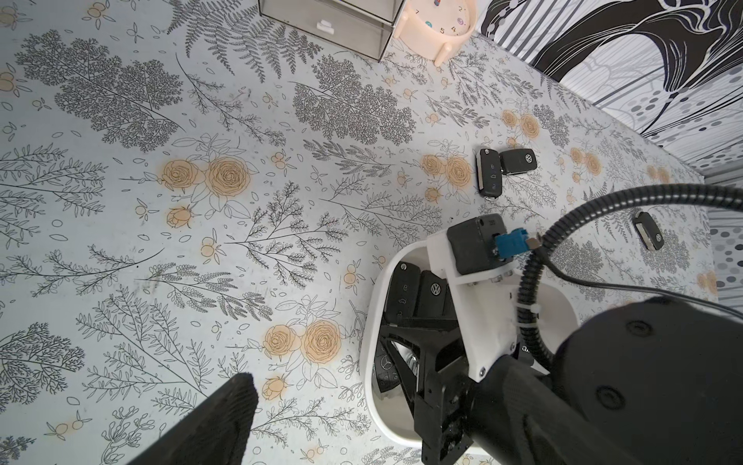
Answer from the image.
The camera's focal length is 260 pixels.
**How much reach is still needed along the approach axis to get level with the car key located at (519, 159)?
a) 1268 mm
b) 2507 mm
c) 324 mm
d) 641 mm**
c

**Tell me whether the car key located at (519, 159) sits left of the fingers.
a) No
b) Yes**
a

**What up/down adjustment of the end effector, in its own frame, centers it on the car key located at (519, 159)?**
7 mm up

